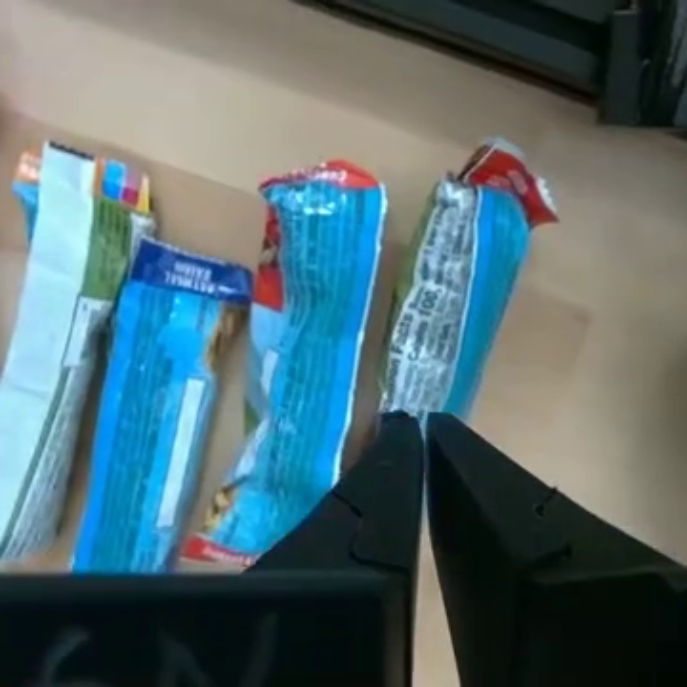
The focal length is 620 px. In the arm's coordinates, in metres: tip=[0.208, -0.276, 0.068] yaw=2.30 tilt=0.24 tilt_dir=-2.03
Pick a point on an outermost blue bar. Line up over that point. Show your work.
Outermost blue bar: at (458, 283)
Going straight down, the gripper lands at: (434, 385)
Gap right in the picture ≈ 0.006 m
Gap up in the picture ≈ 0.026 m
Picture right, in the arm's axes = (cos(yaw), sin(yaw)) = (cos(2.30), sin(2.30)) = (-0.666, 0.746)
Picture up, in the arm's axes = (-sin(yaw), cos(yaw)) = (-0.746, -0.666)
Move = gap right × picture right + gap up × picture up = 0.006 × (-0.666, 0.746) + 0.026 × (-0.746, -0.666) = (-0.023, -0.013) m
Target = tip + move = (0.208, -0.276) + (-0.023, -0.013) = (0.185, -0.289) m
Distance to move = √((-0.023)² + (-0.013)²) = 0.026 m
Lined up before the move (within 0.02 m)? 0.026 ≥ 0.02, so no
